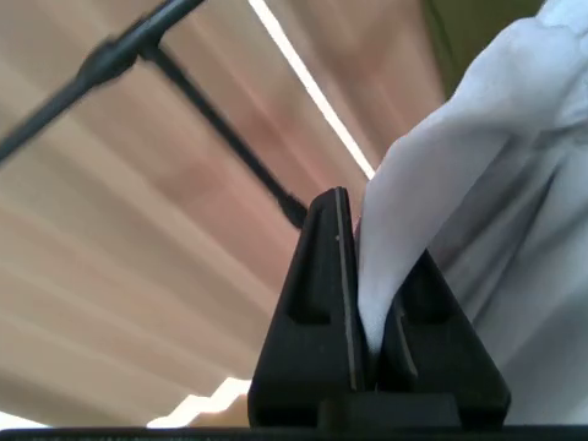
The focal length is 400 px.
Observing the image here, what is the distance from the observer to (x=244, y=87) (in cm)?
67.2

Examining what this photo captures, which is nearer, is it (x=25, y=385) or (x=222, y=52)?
(x=222, y=52)

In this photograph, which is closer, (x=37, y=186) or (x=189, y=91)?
(x=189, y=91)

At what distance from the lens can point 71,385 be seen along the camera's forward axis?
119.9 cm

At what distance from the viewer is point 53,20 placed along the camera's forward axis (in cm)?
58.0

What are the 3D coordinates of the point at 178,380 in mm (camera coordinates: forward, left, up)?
(1258, 357, -498)

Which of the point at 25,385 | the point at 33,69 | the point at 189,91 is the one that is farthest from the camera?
the point at 25,385

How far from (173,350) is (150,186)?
56.8 cm

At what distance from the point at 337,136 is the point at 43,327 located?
858 millimetres

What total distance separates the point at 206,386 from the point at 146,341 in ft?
1.047

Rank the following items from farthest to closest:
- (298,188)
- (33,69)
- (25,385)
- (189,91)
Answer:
(25,385) → (298,188) → (33,69) → (189,91)

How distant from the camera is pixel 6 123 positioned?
674mm

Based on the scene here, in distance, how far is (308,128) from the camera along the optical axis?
0.721m

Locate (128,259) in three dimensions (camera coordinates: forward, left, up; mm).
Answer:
(895, 361, -84)

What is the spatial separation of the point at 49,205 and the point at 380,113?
0.651 m

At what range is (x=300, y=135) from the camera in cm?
73.2

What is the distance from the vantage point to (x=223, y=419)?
4.557 ft

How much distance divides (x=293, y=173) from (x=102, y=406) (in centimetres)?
104.8

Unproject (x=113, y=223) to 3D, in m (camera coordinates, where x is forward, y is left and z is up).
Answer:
(0.826, 0.362, -0.006)

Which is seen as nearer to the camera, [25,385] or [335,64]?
[335,64]

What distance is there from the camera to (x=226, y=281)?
98.1 cm

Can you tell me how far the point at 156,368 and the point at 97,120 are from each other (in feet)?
2.592

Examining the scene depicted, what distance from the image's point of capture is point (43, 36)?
23.38 inches
